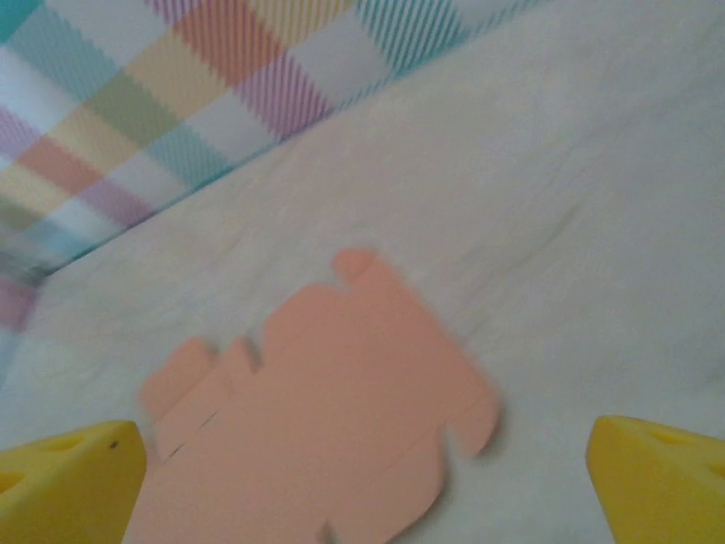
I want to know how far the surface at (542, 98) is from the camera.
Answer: Approx. 35.7cm.
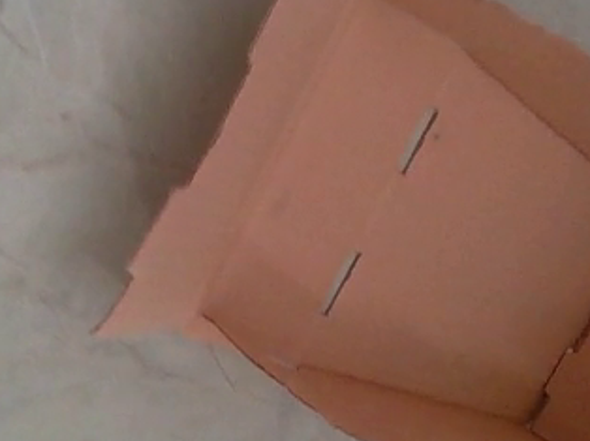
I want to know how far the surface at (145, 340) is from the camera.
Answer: Approx. 17.6cm.
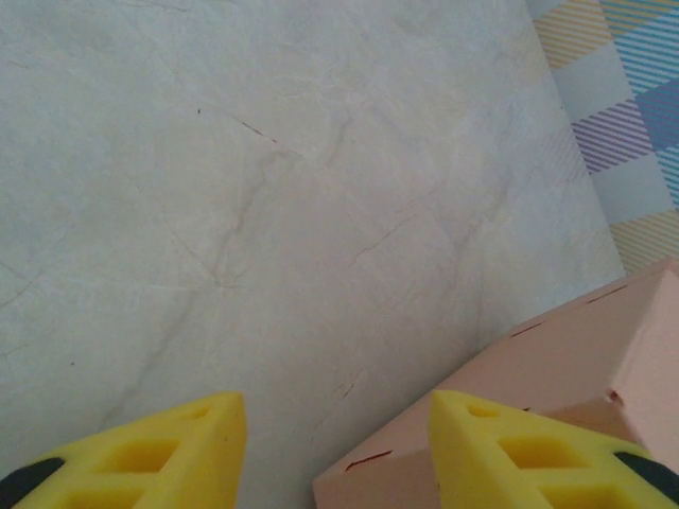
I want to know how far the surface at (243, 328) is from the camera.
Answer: Approx. 14.6cm.
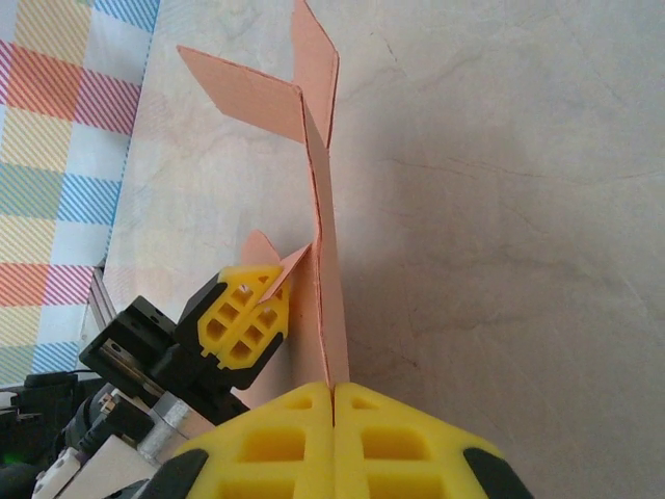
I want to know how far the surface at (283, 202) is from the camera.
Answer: Approx. 34.3cm.
